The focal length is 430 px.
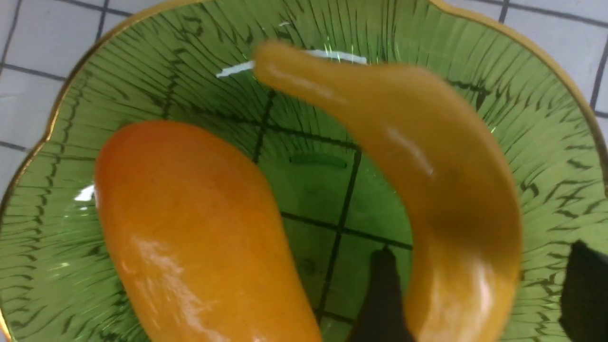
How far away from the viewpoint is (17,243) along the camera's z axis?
0.192 m

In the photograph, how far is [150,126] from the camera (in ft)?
0.554

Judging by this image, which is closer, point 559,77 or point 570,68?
point 559,77

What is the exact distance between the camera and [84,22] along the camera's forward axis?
0.780 feet

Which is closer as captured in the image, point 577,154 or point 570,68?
point 577,154

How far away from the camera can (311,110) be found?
0.696 ft

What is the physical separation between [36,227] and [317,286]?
0.132 meters

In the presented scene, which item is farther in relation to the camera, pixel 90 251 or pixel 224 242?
pixel 90 251

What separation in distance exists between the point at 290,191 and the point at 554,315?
12.7 cm

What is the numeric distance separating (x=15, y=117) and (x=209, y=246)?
0.160m

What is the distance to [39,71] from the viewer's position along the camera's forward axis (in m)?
0.239

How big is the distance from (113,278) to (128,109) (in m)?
0.086

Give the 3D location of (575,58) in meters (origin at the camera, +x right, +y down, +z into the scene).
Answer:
(0.125, -0.057, 0.206)

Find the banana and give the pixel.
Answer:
(427, 156)

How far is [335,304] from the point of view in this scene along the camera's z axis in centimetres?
20.9

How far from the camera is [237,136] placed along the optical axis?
0.219 m

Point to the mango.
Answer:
(190, 228)

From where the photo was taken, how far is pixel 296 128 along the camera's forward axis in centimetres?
21.5

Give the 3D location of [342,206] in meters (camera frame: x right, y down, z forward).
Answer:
(0.014, 0.014, 0.211)
